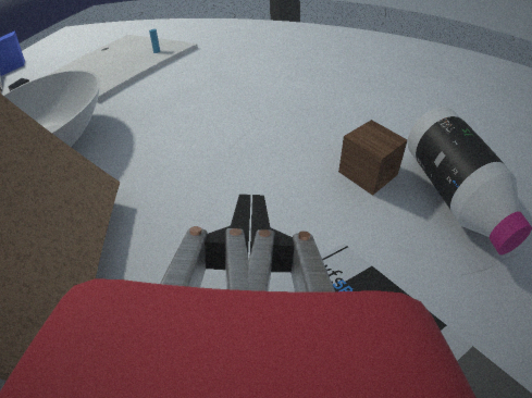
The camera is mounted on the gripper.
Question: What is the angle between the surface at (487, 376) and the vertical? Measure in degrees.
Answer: about 72°

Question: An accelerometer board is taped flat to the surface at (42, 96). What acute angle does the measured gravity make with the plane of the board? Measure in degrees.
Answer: about 36°

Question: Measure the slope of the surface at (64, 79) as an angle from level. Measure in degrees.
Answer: about 63°

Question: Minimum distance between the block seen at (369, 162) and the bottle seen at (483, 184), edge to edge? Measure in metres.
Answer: about 0.012 meters

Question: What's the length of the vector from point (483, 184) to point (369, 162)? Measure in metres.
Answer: about 0.087 meters

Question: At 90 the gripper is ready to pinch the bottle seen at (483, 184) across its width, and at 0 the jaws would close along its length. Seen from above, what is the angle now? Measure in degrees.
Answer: about 80°

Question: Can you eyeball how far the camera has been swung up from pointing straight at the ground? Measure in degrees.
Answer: about 44°

